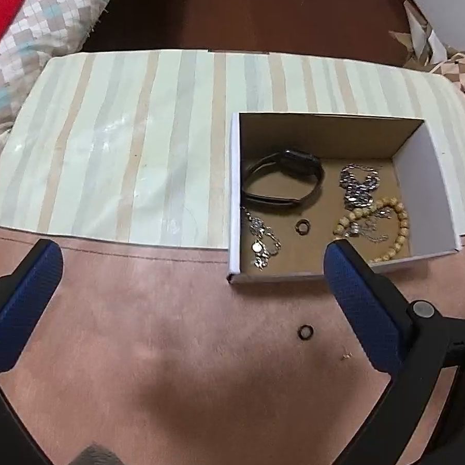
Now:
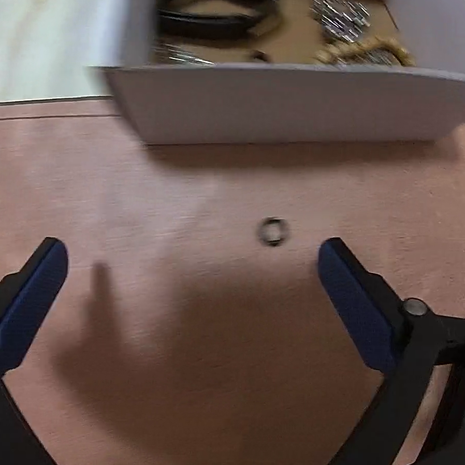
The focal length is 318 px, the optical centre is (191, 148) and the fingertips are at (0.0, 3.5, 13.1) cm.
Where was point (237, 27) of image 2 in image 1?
[292, 205]
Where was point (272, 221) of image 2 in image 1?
[305, 326]
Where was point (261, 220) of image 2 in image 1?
[299, 326]
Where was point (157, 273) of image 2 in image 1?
[236, 357]
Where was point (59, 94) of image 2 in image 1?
[166, 244]
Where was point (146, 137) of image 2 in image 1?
[234, 281]
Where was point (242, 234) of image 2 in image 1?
[287, 334]
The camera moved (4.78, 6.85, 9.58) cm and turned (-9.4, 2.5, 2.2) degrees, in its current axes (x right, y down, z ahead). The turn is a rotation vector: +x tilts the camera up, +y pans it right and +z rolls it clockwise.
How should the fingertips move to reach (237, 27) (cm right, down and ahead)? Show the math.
Match in image 1: (292, 205)
Lens distortion: too large to triangulate
Estimated depth ≈ 16.6 cm
Right of the camera ≈ 2.6 cm
Down from the camera ≈ -6.7 cm
Offset = (right, down, depth) − fingertips = (2.6, -6.7, 16.6) − (0.0, 3.5, 13.1) = (2.6, -10.2, 3.5) cm
Between the fingers? no
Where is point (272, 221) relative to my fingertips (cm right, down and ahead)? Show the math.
Match in image 1: (305, 326)
Lens distortion: too large to triangulate
Estimated depth ≈ 14.3 cm
Right of the camera ≈ 3.8 cm
Down from the camera ≈ 3.5 cm
Offset = (right, down, depth) − fingertips = (3.8, 3.5, 14.3) − (0.0, 3.5, 13.1) = (3.8, 0.0, 1.2) cm
Between the fingers? maybe
